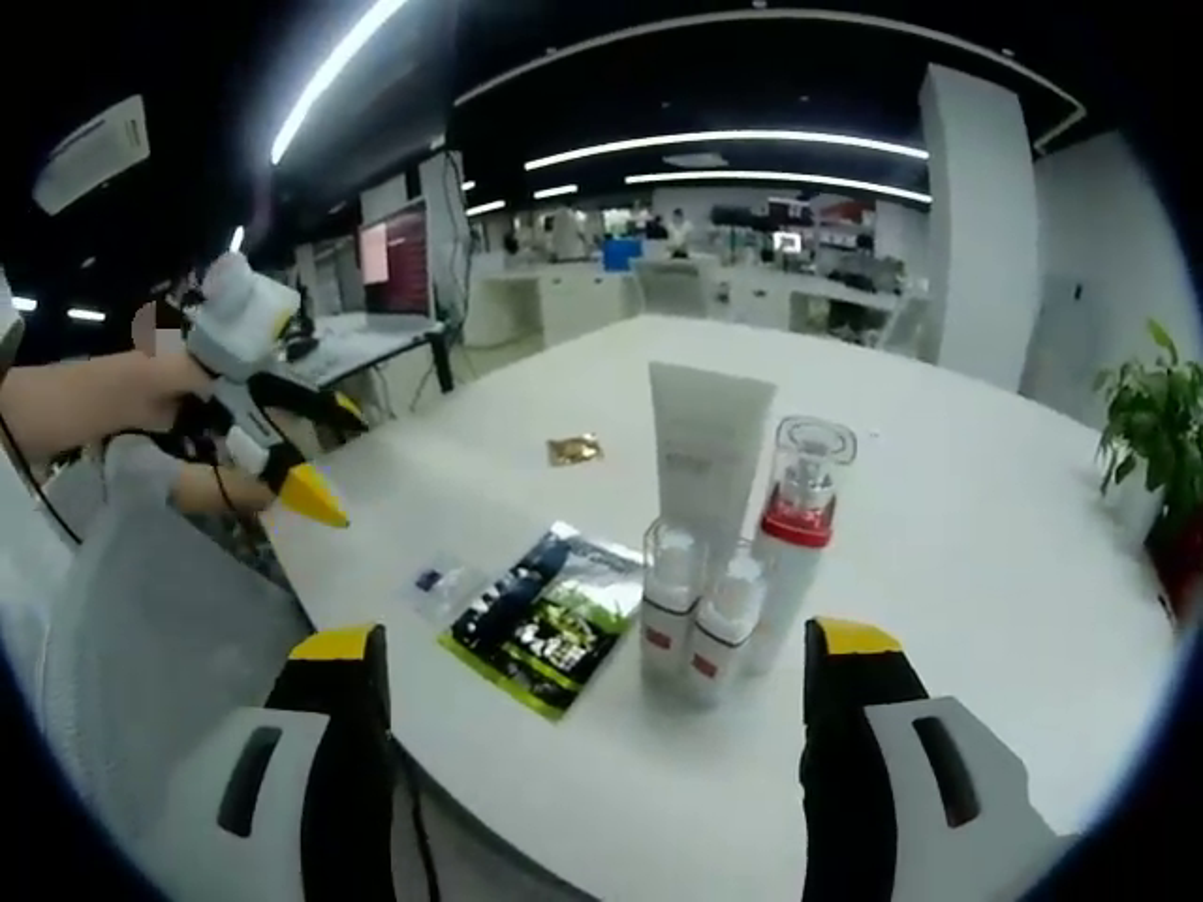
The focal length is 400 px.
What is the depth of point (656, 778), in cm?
16.8
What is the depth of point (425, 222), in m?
0.558
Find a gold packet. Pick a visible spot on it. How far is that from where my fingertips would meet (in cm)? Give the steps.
Where the fingertips would meet: at (628, 616), depth: about 12.8 cm
Gold packet: at (578, 450), depth: about 49.8 cm
Ahead = object depth - fingertip depth = 49.8 - 12.8 = 37.0 cm
Right of the fingertips: about -3.2 cm
Down from the fingertips: about -5.9 cm
Straight-line distance = sqrt(ahead^2 + right^2 + down^2) = sqrt(37.0^2 + (-3.2)^2 + (-5.9)^2) = 37.6 cm
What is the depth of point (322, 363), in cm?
58.6
